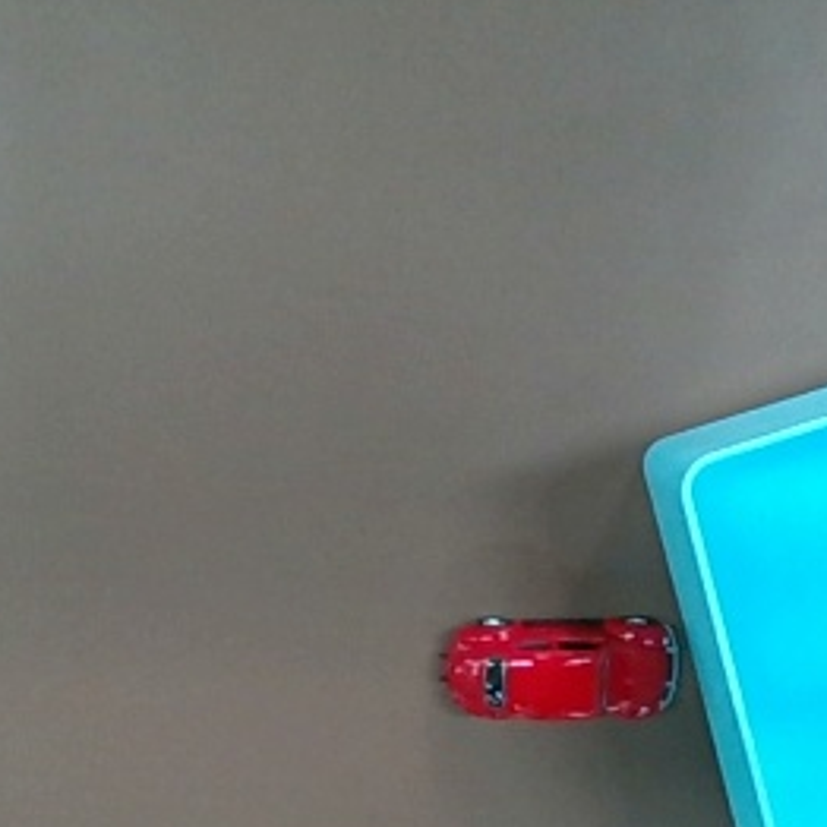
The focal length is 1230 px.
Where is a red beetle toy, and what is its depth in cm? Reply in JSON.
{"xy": [509, 670], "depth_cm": 56.4}
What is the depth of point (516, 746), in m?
0.60
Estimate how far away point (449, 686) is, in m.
0.59
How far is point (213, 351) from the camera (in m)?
0.56
